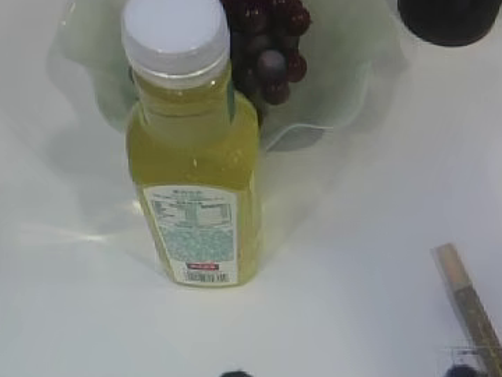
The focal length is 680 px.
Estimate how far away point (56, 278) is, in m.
0.423
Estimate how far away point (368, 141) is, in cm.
49.0
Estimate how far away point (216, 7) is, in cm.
26.4
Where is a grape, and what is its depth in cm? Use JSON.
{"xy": [272, 70], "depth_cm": 43.2}
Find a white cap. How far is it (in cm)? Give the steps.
Location: (176, 42)
Endpoints: (123, 34), (227, 34)
Size in pixels = 227 - 123 = 104 px
Real size ≈ 3.9 cm
Depth = focal length × real size / size in pixels = 680 × 3.9 / 104 = 25.5 cm
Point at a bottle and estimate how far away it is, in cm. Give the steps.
Location: (191, 137)
Endpoints: (126, 135), (257, 130)
Size in pixels = √((257 - 126)² + (135 - 130)²) = 131 px
Real size ≈ 6.0 cm
Depth = focal length × real size / size in pixels = 680 × 6.0 / 131 = 31.1 cm
